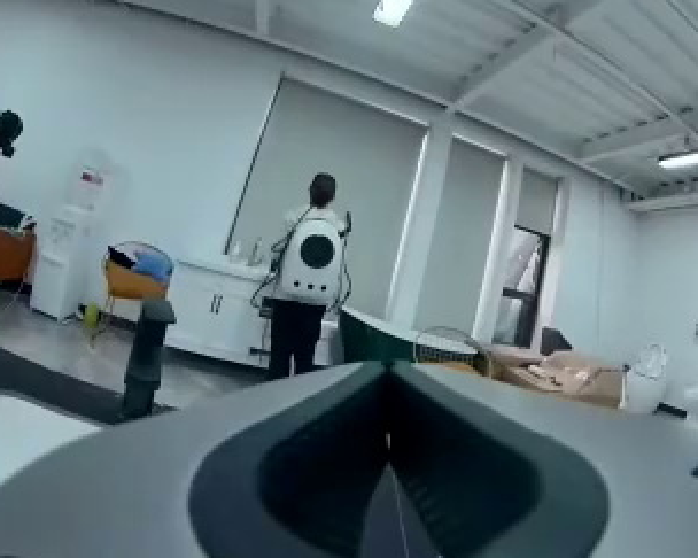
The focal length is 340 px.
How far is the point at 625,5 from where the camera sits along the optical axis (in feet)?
4.19

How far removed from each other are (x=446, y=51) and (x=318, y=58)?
1233 millimetres

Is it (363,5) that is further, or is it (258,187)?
(258,187)

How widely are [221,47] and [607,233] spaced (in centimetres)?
491.5

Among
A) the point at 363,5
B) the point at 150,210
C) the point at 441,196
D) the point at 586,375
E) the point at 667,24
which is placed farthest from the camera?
the point at 441,196

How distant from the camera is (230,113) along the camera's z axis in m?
2.73

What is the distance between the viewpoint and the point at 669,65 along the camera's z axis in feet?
5.20

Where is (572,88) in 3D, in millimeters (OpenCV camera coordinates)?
(1921, -1552, 2294)

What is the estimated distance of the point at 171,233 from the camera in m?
2.74

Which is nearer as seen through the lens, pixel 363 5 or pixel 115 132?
pixel 363 5

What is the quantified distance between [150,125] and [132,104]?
266 millimetres

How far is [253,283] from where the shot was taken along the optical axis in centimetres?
240.7

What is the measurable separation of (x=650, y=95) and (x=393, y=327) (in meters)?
2.72

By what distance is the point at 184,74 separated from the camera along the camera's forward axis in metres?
2.58

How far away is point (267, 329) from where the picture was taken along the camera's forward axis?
8.101ft

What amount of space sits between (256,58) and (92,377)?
9.186ft

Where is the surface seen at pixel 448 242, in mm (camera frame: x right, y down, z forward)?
(981, -343, 3317)

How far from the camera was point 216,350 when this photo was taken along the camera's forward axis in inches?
94.49

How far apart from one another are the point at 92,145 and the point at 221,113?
116.3cm

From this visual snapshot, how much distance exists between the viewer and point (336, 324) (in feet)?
10.06

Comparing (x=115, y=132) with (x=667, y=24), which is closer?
(x=667, y=24)

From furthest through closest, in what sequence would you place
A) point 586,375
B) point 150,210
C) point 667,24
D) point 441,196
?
1. point 441,196
2. point 150,210
3. point 586,375
4. point 667,24

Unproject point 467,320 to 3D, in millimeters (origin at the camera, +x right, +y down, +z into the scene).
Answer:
(1188, 447, 3464)
